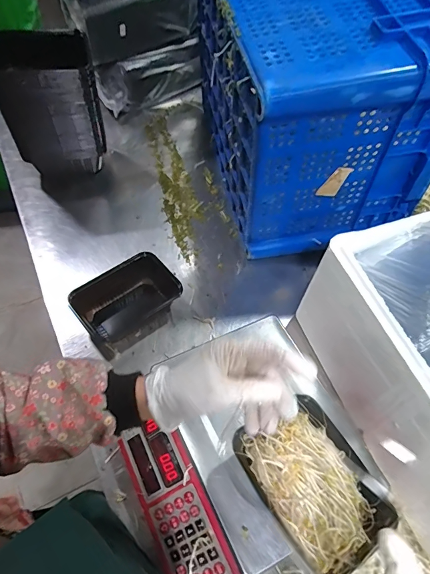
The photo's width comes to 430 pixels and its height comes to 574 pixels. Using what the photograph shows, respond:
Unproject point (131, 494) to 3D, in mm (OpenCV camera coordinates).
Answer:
(-126, 315, 547)

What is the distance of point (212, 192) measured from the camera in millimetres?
926

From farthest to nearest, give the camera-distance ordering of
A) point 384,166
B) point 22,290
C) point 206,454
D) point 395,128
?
point 22,290
point 384,166
point 395,128
point 206,454

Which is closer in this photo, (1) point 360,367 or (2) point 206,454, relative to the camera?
(2) point 206,454

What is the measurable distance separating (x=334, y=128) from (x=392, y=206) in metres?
0.239

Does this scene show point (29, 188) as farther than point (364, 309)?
Yes

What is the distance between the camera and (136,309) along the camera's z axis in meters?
0.707

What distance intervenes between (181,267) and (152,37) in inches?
23.87

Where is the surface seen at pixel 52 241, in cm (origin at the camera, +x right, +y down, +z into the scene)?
(-34.5, -9.2, 80.6)

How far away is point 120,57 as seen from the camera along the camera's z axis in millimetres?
993

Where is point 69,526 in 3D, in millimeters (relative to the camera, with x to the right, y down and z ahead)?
(-115, 190, 282)

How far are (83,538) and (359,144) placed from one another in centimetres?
63.7

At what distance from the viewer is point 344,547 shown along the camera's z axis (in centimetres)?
39.2

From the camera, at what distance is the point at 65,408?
0.332 metres

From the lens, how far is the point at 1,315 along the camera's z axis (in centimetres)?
164.4

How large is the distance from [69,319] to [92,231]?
251mm

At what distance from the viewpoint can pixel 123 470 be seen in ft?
1.844

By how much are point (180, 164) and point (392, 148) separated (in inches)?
19.58

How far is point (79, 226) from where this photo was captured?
84.9cm

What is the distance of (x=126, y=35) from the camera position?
965 millimetres

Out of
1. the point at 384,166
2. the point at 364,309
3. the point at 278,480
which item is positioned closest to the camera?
the point at 278,480

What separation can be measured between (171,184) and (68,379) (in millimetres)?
667

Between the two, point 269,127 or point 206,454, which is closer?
point 206,454
